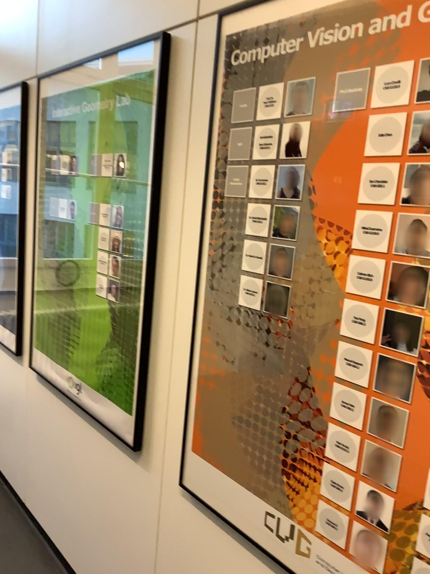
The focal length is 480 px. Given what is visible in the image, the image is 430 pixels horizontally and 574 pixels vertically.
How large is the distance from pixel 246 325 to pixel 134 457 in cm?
78

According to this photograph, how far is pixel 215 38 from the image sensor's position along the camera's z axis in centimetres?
126

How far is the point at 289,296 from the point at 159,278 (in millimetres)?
538

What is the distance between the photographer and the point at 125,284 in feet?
5.35

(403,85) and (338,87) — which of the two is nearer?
(403,85)

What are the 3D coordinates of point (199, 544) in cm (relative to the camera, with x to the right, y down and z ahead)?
(-4, 77, 140)

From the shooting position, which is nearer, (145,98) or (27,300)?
(145,98)

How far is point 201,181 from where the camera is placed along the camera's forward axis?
1325 mm

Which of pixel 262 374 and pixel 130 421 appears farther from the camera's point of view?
pixel 130 421

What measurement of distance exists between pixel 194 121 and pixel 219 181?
0.79ft

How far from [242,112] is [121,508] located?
4.68 ft

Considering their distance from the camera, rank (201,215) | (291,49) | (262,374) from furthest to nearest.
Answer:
(201,215) > (262,374) > (291,49)

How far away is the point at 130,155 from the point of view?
158 centimetres

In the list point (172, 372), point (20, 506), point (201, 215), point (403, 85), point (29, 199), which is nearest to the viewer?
point (403, 85)

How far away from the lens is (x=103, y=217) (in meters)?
1.70

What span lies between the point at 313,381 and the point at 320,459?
0.55 ft

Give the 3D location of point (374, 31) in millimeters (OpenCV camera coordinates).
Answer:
(297, -463, 887)

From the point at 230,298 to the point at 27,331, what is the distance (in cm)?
148

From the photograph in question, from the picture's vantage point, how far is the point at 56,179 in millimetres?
2029

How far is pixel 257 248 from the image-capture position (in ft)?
3.70

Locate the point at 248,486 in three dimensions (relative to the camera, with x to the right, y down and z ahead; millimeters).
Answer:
(86, 515, 1195)

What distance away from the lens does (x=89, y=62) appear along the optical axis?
1792 millimetres

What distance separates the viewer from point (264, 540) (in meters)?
1.17
